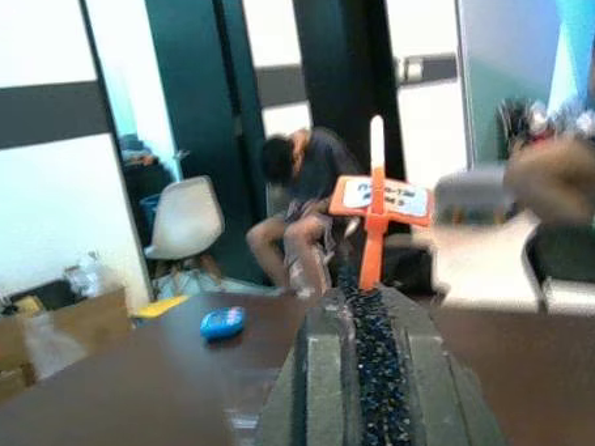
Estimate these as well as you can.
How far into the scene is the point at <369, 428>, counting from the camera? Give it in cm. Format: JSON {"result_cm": 7.1}
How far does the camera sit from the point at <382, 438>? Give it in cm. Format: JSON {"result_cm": 7.0}
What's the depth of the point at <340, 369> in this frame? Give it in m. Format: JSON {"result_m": 0.077}
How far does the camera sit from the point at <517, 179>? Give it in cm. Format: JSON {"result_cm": 112.4}
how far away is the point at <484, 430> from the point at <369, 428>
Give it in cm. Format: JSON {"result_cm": 1.6}
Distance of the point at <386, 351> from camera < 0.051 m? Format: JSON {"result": false}
